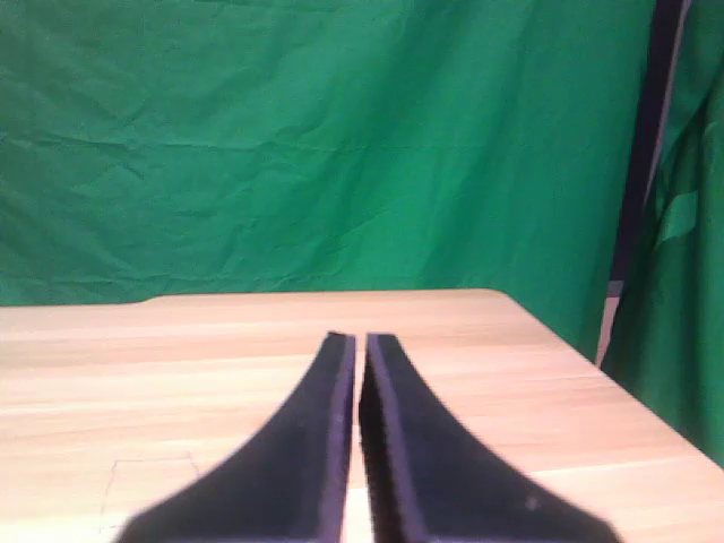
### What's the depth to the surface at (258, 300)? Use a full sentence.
The distance between the lens and the surface at (258, 300) is 31.2 inches.

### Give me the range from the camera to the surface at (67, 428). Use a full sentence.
The surface at (67, 428) has a depth from the camera of 19.3 inches.

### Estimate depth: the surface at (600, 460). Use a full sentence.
The estimated depth of the surface at (600, 460) from the camera is 19.3 inches.

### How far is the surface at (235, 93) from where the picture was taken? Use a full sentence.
The surface at (235, 93) appears at a camera distance of 39.7 inches.

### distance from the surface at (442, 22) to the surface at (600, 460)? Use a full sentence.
Taking depth into account, the surface at (442, 22) and the surface at (600, 460) are 32.6 inches apart.

